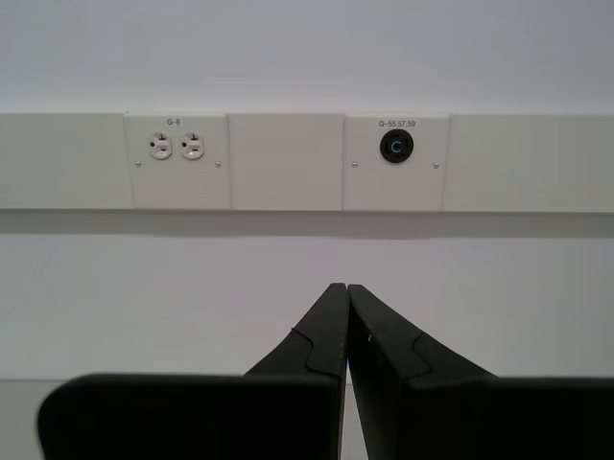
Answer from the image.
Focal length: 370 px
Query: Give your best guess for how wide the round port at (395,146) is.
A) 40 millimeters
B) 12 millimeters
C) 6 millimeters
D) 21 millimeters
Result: A
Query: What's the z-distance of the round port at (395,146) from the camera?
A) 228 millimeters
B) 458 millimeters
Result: B
